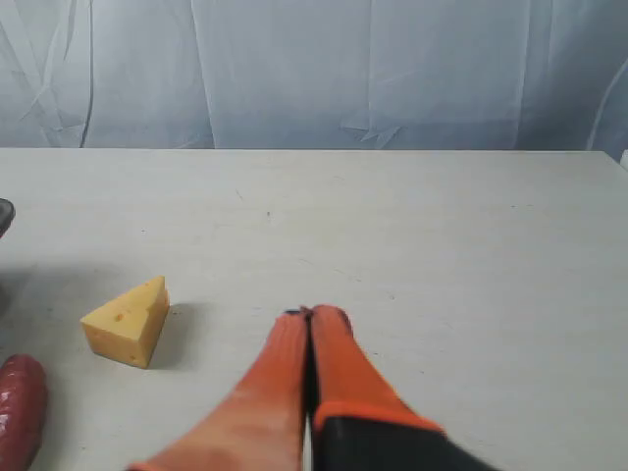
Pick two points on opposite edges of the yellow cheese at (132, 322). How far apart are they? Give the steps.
Actual size ≈ 5.3 cm
Edges: (119, 297), (151, 359)
Size in the image = √((151 - 119)² + (359 - 297)²) = 70 px
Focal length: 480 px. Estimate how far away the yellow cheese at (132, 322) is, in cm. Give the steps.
Distance from the camera = focal length · actual size / size in the image = 480 · 5.3 / 70 = 36.3 cm
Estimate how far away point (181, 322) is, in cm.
39.4
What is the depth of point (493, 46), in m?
0.695
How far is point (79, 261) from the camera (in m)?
0.467
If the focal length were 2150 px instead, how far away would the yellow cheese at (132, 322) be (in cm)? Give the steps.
Distance from the camera = focal length · actual size / size in the image = 2150 · 5.3 / 70 = 162.8 cm
